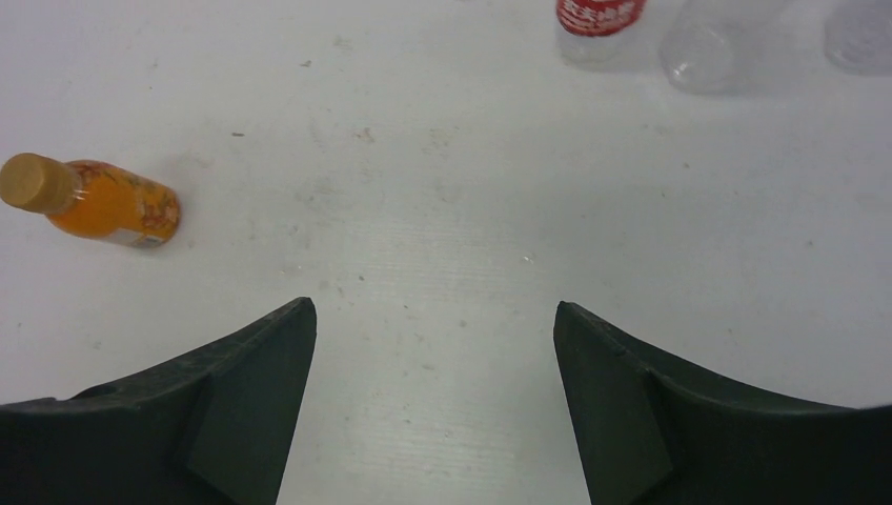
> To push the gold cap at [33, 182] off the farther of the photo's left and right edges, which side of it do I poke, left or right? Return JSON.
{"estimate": "left"}
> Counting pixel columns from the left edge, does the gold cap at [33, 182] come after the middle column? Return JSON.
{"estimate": "no"}
